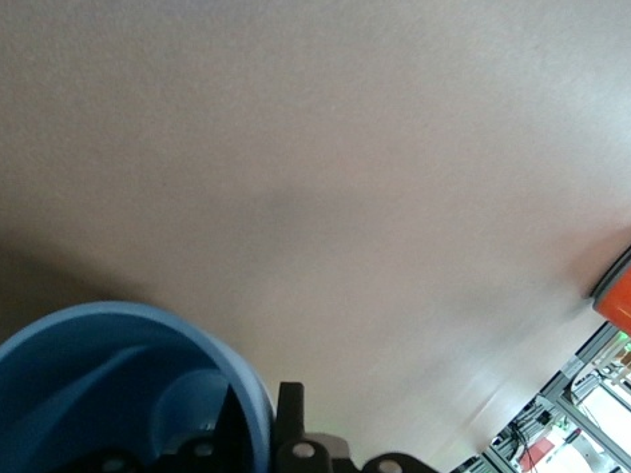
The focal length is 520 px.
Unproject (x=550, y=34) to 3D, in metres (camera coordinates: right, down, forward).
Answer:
(0.107, -0.092, 0.238)

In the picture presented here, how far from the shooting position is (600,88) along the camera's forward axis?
32.0 centimetres

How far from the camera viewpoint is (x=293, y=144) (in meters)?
0.174

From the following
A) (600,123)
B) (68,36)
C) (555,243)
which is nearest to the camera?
(68,36)

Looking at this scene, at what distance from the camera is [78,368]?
0.161m

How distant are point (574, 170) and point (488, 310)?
0.533 feet

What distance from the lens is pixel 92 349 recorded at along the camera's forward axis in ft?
0.523

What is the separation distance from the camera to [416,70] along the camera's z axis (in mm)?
192

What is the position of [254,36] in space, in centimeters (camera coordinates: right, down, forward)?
(-1.6, -5.3, 13.8)

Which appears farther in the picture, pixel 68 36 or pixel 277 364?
pixel 277 364

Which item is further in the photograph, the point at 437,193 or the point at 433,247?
the point at 433,247

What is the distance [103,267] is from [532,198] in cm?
30.7

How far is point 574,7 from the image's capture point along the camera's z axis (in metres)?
0.236

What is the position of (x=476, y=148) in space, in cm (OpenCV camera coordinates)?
(8.1, -4.4, 26.4)

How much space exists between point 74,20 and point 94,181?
4.2 centimetres

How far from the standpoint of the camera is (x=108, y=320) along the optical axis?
141 mm

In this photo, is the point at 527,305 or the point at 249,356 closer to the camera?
the point at 249,356

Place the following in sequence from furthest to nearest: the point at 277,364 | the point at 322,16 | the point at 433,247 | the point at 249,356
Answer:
the point at 433,247
the point at 277,364
the point at 249,356
the point at 322,16

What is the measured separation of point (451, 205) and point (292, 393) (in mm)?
170

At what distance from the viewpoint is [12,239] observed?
0.425 ft

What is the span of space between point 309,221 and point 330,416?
0.233 metres

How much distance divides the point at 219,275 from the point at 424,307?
0.213m

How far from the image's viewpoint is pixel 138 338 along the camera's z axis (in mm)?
167
